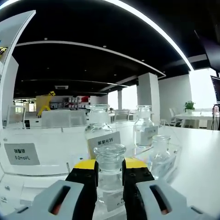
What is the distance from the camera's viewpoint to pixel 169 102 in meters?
4.361

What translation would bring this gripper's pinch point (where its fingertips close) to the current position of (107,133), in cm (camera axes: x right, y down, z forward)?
(-0.1, -2.0, 0.9)

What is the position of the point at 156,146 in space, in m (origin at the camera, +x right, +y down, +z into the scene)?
(0.088, 0.069, 0.160)

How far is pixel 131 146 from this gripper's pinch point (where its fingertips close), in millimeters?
50

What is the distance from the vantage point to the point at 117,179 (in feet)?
0.309

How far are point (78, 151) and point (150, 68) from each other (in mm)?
4389

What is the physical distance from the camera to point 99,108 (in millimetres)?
144

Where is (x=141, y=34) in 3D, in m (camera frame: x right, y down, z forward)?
(0.856, -2.048, 1.914)

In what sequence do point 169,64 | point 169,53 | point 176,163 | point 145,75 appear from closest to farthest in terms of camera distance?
point 176,163 < point 169,53 < point 169,64 < point 145,75

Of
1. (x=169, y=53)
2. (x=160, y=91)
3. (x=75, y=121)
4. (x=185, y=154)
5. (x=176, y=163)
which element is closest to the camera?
(x=176, y=163)

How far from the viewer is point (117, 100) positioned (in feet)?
18.011

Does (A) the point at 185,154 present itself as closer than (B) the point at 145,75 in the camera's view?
Yes

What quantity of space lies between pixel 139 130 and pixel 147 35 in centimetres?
289.7

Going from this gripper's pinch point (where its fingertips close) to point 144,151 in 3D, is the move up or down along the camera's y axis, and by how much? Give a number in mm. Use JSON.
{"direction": "down", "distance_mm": 21}

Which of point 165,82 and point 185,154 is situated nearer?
point 185,154

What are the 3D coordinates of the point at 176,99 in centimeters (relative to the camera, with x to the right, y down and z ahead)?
(329.1, -52.6, 399.2)

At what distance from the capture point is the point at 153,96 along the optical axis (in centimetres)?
399.8

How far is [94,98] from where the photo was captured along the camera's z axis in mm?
5314

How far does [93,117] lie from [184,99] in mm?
4973

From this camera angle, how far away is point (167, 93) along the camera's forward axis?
14.445ft

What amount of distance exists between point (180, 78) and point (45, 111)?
5282 millimetres

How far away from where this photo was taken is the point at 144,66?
3.596 m

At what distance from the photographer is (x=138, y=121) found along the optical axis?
200mm

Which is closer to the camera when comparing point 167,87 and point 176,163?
point 176,163

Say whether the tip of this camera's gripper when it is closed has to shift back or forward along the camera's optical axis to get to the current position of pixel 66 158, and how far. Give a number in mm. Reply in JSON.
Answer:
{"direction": "back", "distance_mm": 19}

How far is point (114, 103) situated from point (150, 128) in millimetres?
5247

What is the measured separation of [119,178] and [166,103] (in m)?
5.306
